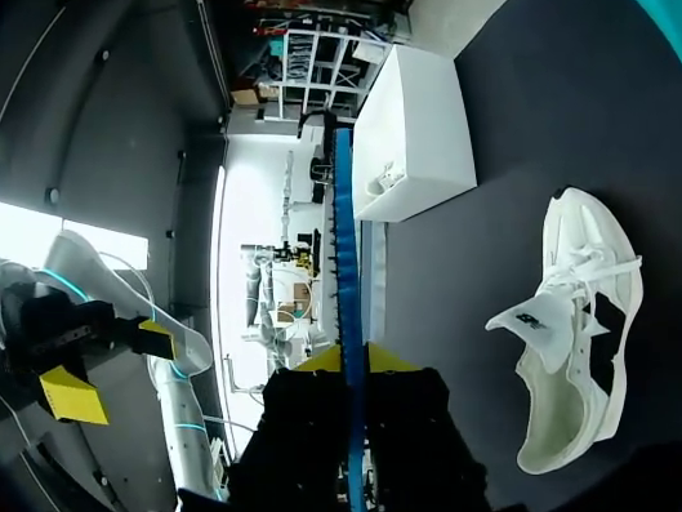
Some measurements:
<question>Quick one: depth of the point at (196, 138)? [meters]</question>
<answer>4.395 meters</answer>
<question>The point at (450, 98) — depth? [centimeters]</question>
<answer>42.0 centimeters</answer>
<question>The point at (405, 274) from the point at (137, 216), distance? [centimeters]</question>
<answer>396.2 centimeters</answer>
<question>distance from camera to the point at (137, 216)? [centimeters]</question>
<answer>307.7 centimeters</answer>
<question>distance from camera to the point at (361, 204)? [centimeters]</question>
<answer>74.5 centimeters</answer>
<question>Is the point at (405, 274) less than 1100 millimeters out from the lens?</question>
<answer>Yes</answer>
